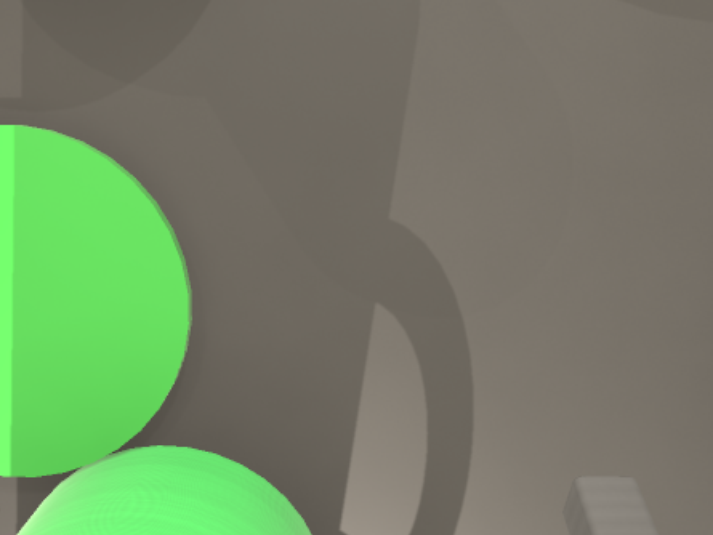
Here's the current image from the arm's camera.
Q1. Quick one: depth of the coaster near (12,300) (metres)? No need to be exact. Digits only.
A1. 0.18

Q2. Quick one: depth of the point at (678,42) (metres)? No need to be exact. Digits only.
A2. 0.18

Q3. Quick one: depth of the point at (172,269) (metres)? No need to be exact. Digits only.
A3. 0.18

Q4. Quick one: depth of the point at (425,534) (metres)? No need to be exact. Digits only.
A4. 0.20

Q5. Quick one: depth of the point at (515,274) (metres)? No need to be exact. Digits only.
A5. 0.19

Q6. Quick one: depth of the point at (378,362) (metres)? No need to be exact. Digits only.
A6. 0.19

